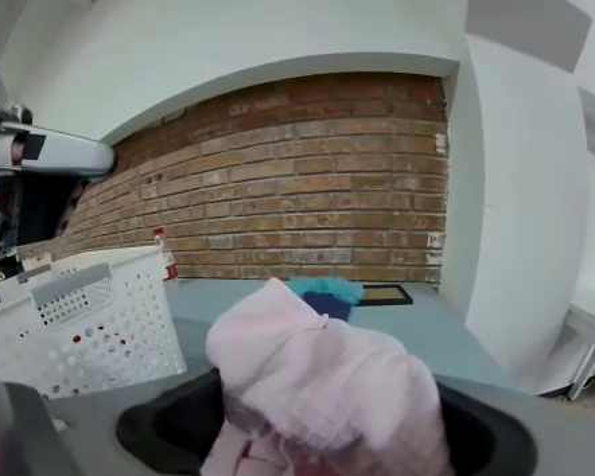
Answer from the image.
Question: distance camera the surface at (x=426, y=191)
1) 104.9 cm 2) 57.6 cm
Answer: 2

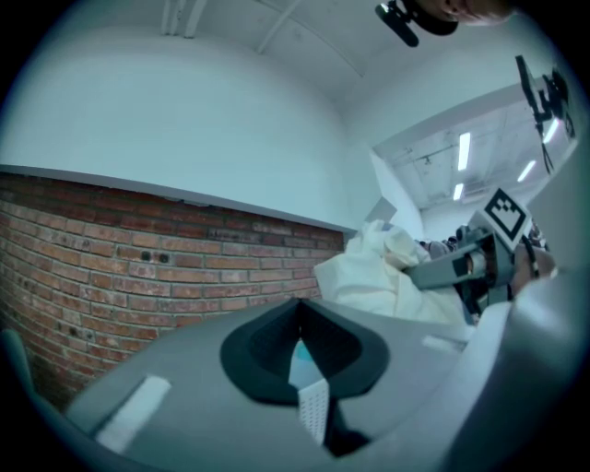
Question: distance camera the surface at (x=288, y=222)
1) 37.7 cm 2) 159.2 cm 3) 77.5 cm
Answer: 3

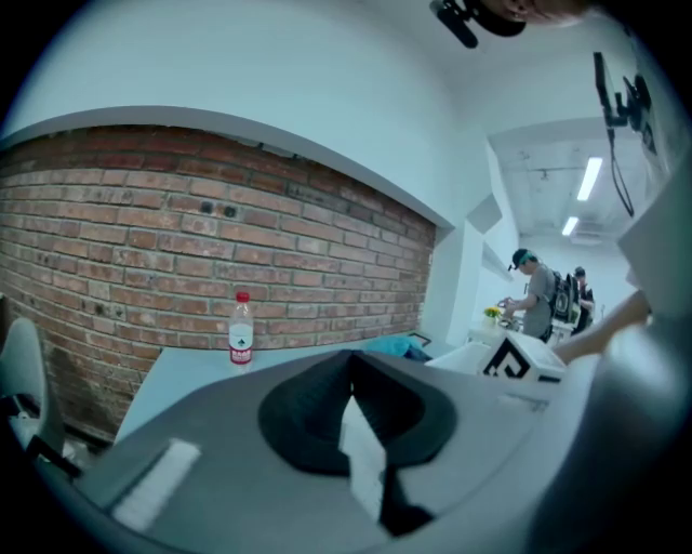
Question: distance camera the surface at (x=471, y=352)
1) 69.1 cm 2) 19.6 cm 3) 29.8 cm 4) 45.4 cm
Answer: 3

